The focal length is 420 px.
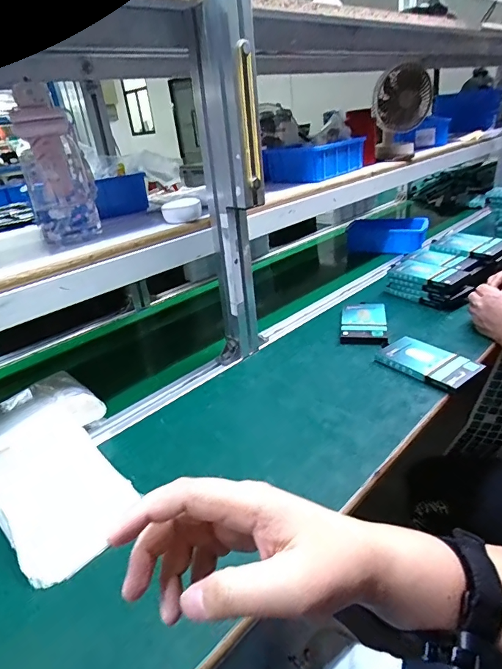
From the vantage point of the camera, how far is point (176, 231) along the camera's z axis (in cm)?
59.4

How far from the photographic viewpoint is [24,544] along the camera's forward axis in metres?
0.42

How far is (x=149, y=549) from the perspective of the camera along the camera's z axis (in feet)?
0.77

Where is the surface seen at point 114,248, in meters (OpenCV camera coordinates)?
(-0.176, -0.110, 0.544)

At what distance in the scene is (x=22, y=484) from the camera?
482 millimetres

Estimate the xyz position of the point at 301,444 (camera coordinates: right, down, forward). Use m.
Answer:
(0.064, 0.137, 0.529)

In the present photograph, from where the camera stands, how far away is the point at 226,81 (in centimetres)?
50.8

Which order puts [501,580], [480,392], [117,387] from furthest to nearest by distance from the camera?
[117,387], [480,392], [501,580]

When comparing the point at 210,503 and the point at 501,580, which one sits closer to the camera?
the point at 210,503

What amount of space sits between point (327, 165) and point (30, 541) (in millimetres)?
774

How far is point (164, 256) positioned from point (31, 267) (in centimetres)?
17.6

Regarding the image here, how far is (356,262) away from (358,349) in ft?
1.92

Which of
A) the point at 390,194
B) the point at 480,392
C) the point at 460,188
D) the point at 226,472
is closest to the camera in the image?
the point at 226,472

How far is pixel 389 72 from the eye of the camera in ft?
3.17

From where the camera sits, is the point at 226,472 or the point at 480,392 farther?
the point at 480,392

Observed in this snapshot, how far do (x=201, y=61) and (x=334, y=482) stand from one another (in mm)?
526

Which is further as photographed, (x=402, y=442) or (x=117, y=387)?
(x=117, y=387)

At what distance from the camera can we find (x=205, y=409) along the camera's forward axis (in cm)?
61.7

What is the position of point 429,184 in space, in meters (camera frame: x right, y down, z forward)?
(0.719, -0.605, 1.707)

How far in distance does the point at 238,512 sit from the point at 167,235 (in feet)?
1.47

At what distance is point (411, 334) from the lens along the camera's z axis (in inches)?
28.57

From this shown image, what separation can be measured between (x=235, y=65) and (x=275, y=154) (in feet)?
1.19

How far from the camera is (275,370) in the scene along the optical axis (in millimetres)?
699
